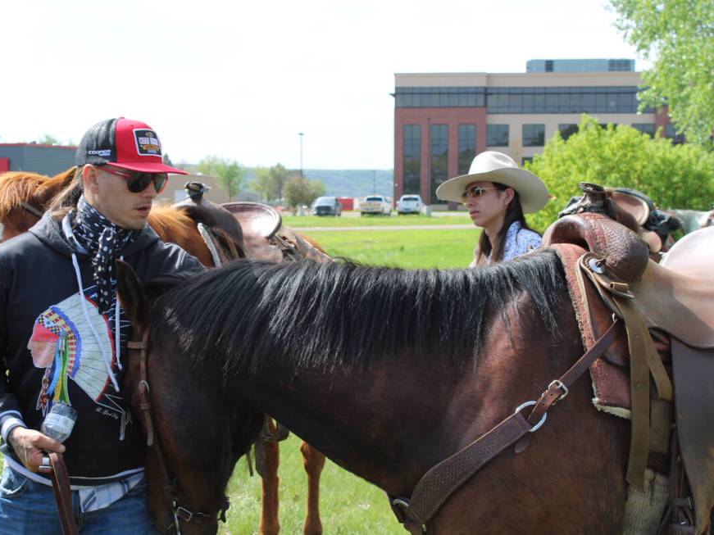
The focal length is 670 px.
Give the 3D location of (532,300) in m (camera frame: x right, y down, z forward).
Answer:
(0.54, 0.10, 2.06)

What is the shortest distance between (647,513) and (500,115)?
7025cm

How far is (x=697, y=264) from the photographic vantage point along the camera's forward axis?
2.55 metres

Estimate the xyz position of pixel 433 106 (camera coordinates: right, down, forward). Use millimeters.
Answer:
(7795, -16445, 68309)

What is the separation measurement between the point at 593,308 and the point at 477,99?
69.5m

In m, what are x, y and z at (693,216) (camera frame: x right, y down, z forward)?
(4.25, -0.64, 8.52)

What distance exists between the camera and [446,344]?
2040 millimetres

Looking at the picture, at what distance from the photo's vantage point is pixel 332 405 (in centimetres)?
207

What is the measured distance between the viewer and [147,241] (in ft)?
8.00

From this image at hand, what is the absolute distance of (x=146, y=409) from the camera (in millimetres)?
2064

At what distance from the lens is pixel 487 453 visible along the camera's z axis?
6.13 feet

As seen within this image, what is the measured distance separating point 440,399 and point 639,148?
12539 millimetres

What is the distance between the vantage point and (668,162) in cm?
1343

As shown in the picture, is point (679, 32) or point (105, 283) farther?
point (679, 32)

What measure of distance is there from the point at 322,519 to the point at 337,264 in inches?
111

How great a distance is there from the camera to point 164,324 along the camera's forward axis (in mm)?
2104

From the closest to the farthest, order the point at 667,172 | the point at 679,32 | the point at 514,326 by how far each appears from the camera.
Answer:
1. the point at 514,326
2. the point at 667,172
3. the point at 679,32

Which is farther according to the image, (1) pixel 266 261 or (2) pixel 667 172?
(2) pixel 667 172

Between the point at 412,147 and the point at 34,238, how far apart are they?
224 ft

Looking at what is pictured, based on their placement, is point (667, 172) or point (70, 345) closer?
point (70, 345)

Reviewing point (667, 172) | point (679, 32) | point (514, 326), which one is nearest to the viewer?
point (514, 326)

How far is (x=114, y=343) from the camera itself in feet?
7.21

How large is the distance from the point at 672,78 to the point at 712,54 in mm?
1908
